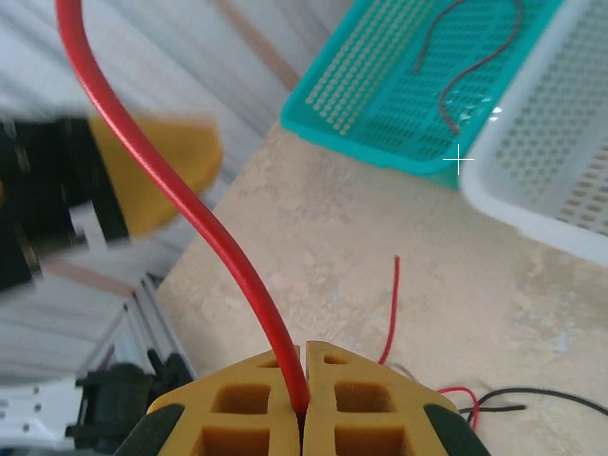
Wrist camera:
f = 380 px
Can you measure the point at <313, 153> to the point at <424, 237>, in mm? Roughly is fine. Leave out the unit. 242
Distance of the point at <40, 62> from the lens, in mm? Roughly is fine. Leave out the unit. 514
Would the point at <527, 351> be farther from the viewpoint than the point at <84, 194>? yes
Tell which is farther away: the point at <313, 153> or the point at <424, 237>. point at <313, 153>
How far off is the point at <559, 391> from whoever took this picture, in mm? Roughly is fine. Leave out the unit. 282
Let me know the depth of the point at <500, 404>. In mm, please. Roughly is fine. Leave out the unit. 301
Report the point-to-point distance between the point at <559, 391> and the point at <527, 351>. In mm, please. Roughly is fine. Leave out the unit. 34
